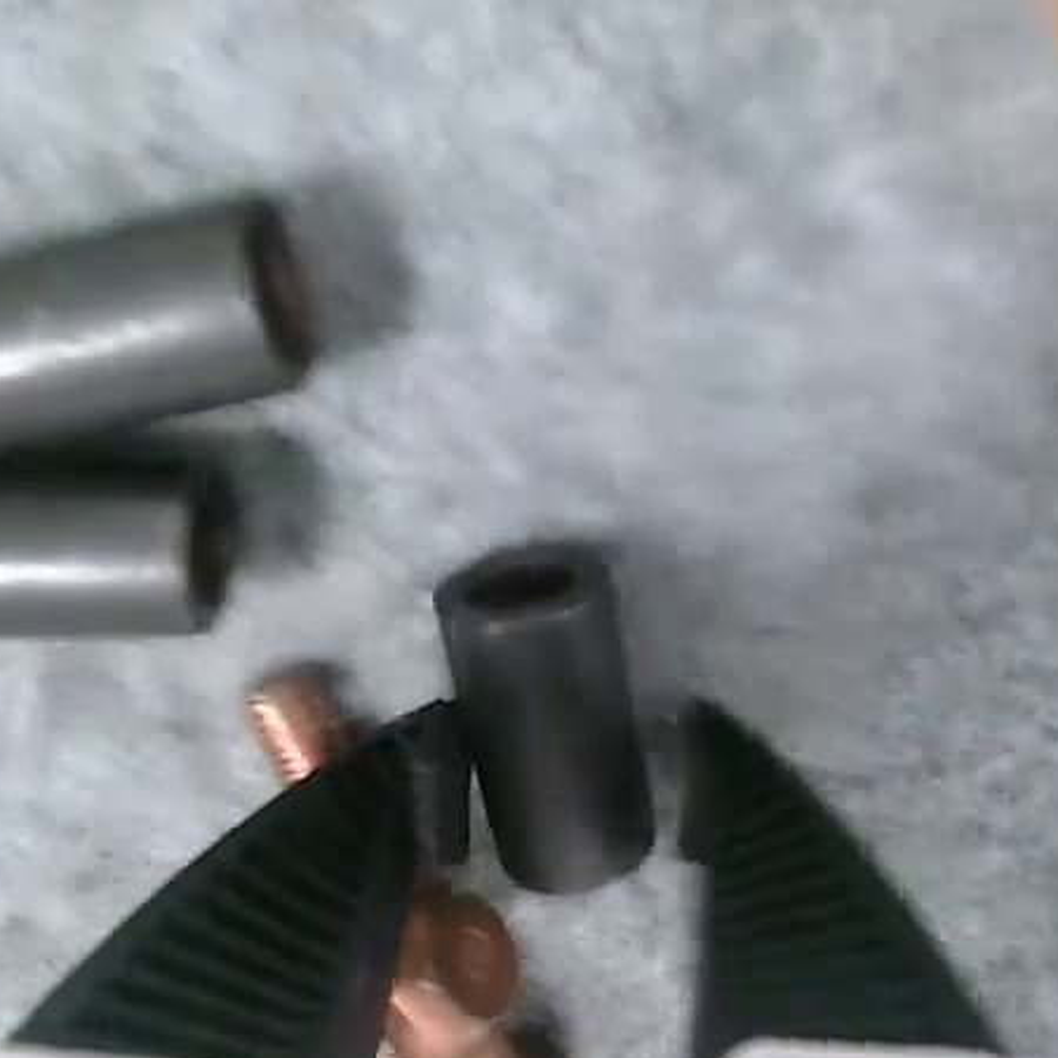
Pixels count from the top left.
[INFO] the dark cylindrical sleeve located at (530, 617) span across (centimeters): 2
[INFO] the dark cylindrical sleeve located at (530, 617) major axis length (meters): 0.04
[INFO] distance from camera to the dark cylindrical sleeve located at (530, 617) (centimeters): 10
